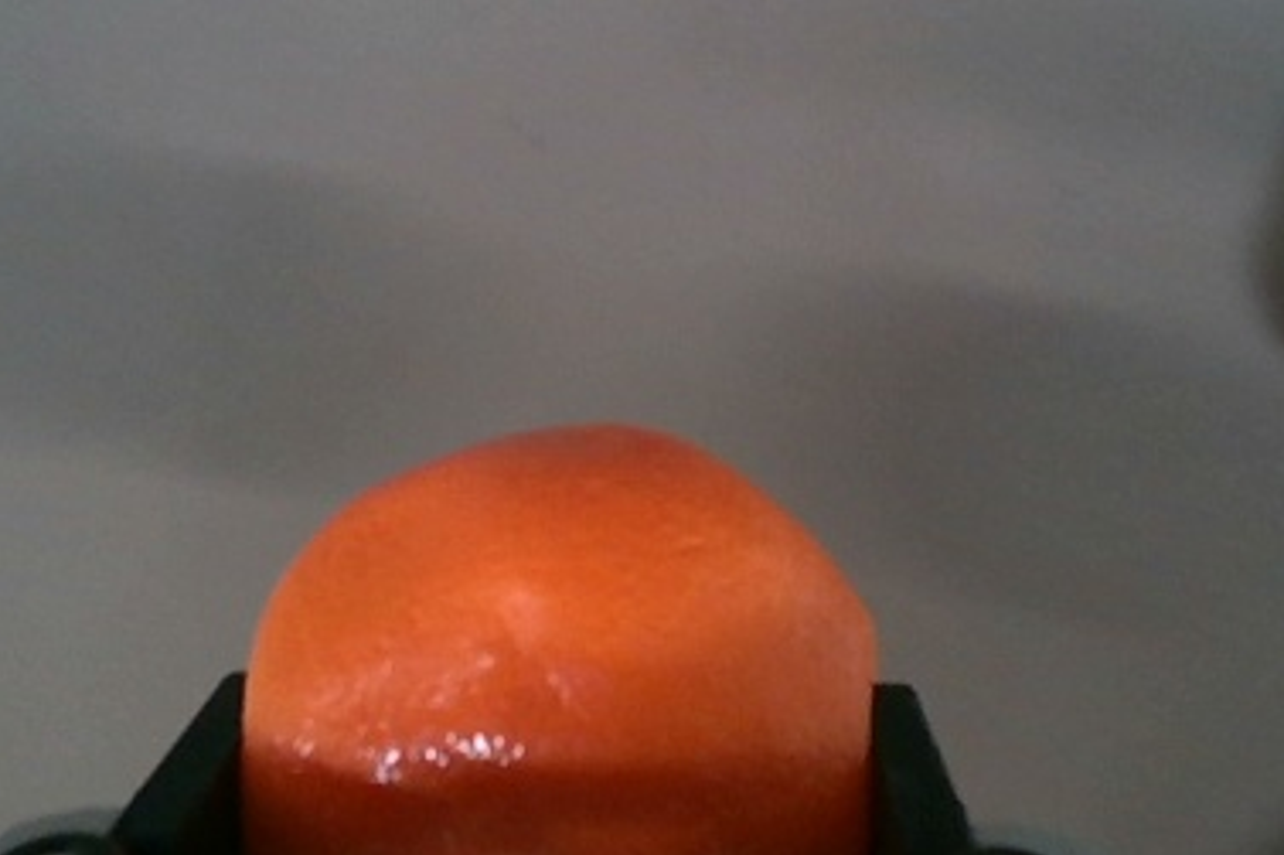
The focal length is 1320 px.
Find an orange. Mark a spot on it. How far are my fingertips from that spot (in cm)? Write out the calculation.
Where the fingertips would meet: at (568, 783), depth: about 16.4 cm
Orange: at (553, 795), depth: about 12.4 cm
Forward = object depth - fingertip depth = 12.4 - 16.4 = -4.0 cm
Right of the fingertips: about 0.1 cm
Down from the fingertips: about -1.4 cm
Distance = sqrt(forward^2 + right^2 + down^2) = sqrt((-4.0)^2 + 0.1^2 + (-1.4)^2) = 4.2 cm
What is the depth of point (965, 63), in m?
0.27
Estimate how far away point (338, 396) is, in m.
0.31
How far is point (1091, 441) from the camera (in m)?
0.30
